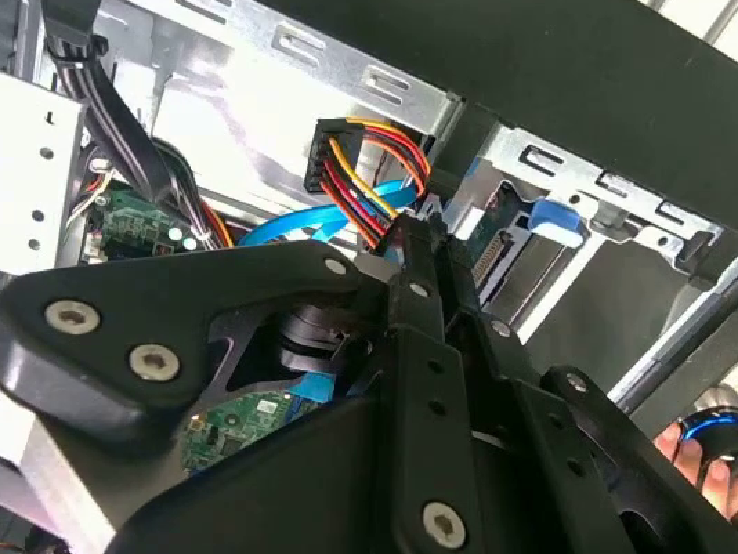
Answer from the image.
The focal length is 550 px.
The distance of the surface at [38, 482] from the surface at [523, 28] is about 12.4 centimetres.
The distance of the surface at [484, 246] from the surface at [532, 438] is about 10.6 centimetres.
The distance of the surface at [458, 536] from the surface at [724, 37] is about 34.1 centimetres.
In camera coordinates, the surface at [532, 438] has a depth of 8.6 centimetres.
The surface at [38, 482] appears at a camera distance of 6.8 centimetres.
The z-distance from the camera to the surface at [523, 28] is 12.3 centimetres.
